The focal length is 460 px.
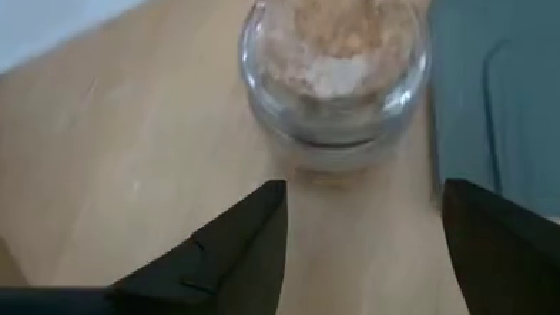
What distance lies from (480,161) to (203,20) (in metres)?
0.10

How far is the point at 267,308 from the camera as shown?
0.09m

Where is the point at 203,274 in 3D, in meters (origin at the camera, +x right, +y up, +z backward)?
(-0.010, -0.016, -0.065)

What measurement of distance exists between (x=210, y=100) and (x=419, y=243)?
7.4 centimetres

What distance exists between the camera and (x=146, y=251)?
0.13m

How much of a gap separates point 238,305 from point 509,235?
0.145 feet

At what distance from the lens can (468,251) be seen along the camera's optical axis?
0.287 feet

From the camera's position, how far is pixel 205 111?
0.466 ft

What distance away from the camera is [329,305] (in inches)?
4.86

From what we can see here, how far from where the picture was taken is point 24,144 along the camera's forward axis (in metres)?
0.14

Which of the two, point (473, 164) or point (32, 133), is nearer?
point (473, 164)

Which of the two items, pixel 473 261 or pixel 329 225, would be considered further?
pixel 329 225

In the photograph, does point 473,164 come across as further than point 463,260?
Yes

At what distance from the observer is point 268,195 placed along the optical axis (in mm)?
96

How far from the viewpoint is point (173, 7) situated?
0.15 metres

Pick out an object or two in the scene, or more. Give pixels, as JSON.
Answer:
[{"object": "tiny clear jar", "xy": [334, 63]}]

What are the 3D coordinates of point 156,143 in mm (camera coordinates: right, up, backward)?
(-37, 4, -141)

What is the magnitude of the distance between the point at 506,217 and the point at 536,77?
0.229 feet
